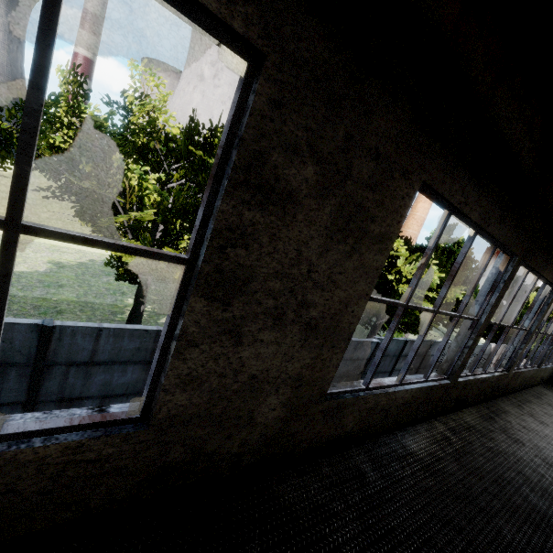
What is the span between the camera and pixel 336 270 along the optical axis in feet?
8.89

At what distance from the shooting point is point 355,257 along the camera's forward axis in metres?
2.79

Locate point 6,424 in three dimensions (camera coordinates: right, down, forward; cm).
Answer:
(-165, 91, 178)

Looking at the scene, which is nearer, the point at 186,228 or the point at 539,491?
the point at 539,491

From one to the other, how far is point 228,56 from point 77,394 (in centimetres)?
7546

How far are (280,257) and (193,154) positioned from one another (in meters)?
11.3

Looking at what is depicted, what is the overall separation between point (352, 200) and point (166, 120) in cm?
1173

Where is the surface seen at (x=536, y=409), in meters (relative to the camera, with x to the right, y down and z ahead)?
(8.05, 4.13, 9.08)

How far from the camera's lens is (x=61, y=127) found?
850 cm

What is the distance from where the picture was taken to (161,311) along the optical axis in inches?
650

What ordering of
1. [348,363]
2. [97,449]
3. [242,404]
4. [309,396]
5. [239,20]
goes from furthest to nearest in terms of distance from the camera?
[348,363], [309,396], [242,404], [97,449], [239,20]

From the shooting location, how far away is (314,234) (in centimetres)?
240

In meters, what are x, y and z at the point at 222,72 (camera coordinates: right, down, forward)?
(-11.71, -44.03, 63.62)

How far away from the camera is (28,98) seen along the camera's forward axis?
1290 millimetres

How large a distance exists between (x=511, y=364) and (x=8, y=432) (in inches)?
418

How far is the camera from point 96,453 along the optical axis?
203 centimetres

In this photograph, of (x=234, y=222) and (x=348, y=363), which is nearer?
(x=234, y=222)

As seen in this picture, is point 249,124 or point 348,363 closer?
point 249,124

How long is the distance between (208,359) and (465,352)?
5425 millimetres

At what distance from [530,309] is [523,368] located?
11.4ft

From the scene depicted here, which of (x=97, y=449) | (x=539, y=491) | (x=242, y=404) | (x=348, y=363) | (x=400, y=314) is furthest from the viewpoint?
(x=348, y=363)

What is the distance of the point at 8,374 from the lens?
5.65m

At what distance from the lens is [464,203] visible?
354 centimetres
